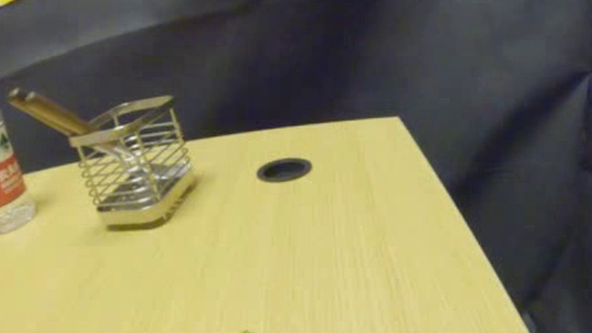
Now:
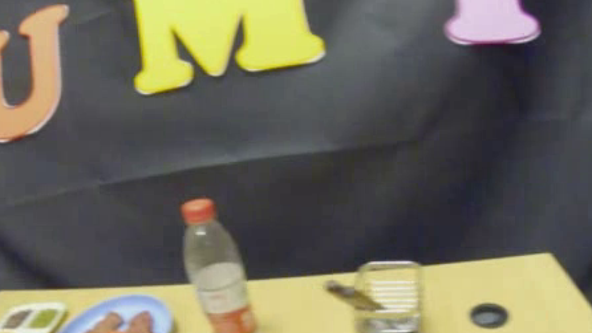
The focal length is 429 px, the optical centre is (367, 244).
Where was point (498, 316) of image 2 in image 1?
[298, 171]
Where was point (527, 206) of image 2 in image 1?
[397, 82]
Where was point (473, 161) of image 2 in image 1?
[312, 29]
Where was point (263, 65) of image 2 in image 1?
out of view
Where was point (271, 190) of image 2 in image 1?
[98, 78]
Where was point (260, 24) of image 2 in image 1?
out of view
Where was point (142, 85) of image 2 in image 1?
out of view
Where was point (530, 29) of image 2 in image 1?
out of view
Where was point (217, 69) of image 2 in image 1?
out of view
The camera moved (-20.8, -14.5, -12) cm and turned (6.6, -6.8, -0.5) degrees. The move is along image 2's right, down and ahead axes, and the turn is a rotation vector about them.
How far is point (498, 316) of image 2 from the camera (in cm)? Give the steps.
Same point in image 1: (298, 171)
Lens distortion: too large to triangulate
Estimated depth ~ 56.9 cm
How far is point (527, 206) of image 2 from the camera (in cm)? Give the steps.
Same point in image 1: (397, 82)
Lens distortion: too large to triangulate
Estimated depth ~ 80.9 cm
